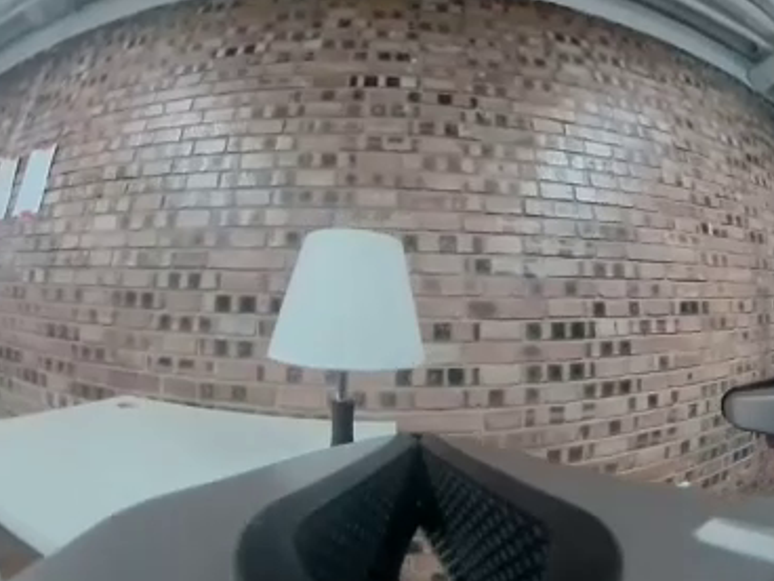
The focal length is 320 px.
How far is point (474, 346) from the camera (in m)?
0.836
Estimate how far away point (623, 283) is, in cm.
90.2
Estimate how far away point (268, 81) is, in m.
0.923
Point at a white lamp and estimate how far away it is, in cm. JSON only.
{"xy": [345, 314], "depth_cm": 35.8}
